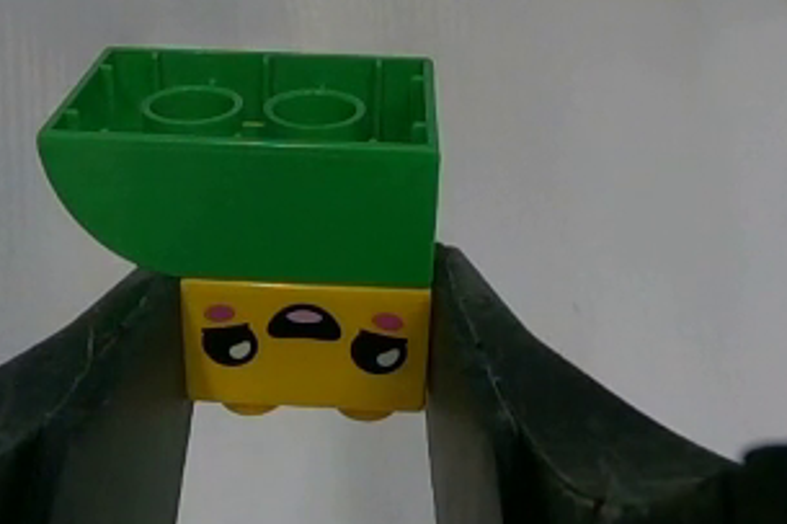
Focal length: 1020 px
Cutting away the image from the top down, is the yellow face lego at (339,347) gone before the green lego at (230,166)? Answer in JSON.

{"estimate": "no"}

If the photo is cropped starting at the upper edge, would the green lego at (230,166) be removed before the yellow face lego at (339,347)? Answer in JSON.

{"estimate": "yes"}

